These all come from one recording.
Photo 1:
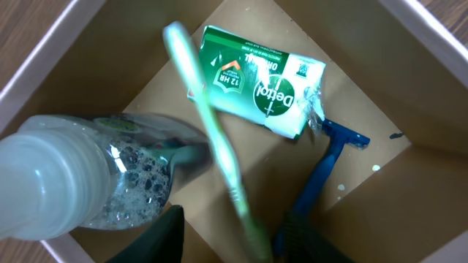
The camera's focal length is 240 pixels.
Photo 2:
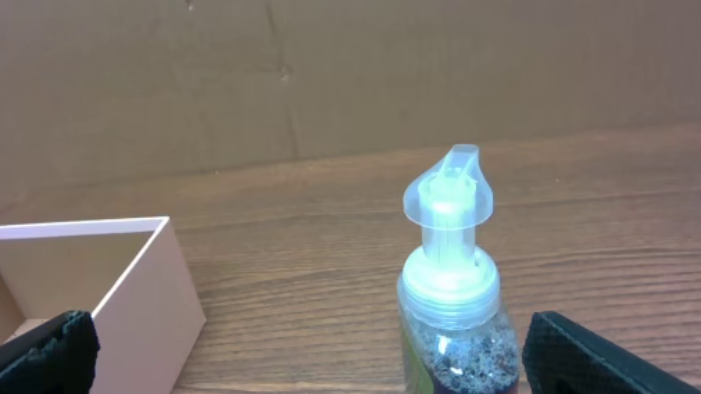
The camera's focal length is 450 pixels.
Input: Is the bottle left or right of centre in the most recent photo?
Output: right
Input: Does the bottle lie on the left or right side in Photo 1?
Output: left
